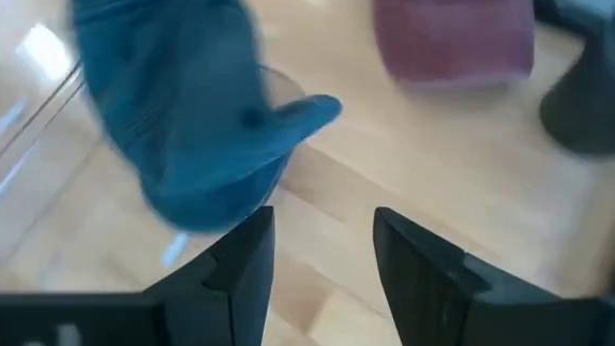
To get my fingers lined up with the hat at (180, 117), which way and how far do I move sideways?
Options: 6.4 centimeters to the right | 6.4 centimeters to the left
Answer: 6.4 centimeters to the left
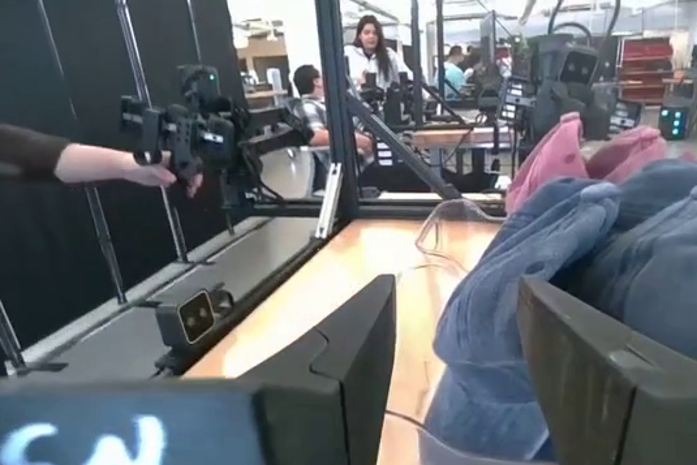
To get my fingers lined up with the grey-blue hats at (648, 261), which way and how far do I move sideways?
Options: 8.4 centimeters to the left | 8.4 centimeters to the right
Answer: 8.4 centimeters to the right
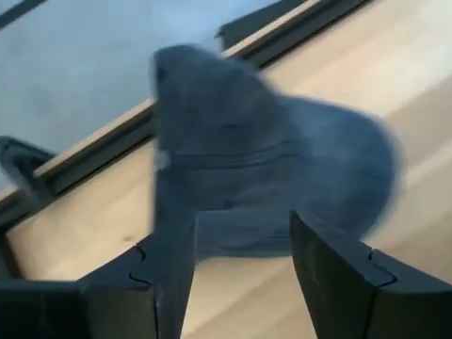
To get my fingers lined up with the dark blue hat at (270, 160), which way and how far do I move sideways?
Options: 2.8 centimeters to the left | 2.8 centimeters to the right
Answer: 2.8 centimeters to the right
